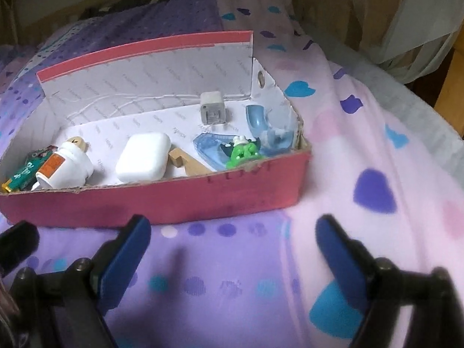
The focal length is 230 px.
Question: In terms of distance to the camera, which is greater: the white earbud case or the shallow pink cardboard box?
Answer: the white earbud case

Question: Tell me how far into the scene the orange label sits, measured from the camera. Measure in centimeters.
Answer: 14.3 cm

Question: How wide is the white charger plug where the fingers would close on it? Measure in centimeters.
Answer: 2.7 cm

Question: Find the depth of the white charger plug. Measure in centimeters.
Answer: 23.6 cm

